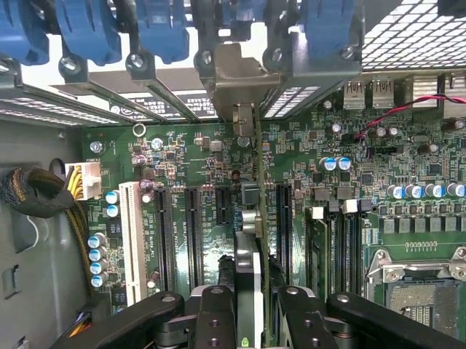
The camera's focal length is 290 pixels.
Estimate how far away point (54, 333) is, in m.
0.171
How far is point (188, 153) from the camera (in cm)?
19.4
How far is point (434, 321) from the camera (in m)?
0.199
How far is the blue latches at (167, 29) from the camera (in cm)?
7.1
